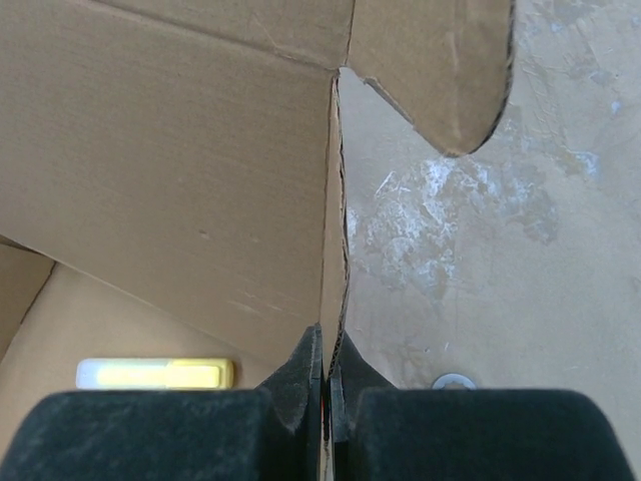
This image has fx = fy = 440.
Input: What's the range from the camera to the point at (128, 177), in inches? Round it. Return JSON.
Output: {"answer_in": 7}
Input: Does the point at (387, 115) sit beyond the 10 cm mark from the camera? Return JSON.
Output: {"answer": true}
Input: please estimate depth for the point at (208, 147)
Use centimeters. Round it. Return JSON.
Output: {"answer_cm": 15}
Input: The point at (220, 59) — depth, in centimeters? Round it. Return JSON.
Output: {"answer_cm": 12}
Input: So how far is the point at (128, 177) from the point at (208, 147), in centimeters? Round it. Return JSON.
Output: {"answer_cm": 6}
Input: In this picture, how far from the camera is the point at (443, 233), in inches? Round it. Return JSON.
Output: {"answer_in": 12}
